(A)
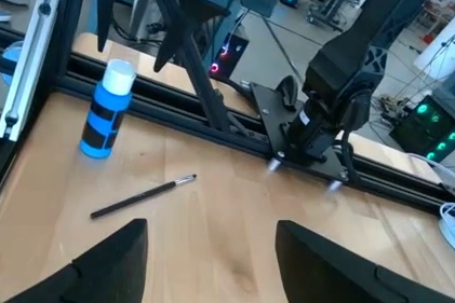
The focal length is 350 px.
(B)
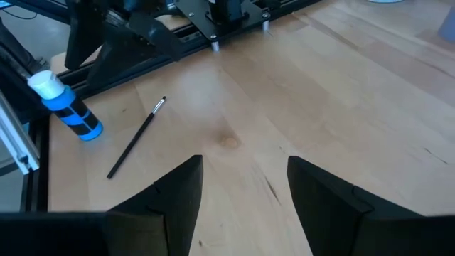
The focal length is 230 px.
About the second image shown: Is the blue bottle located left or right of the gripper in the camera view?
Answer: left
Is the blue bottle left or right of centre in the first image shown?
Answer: left
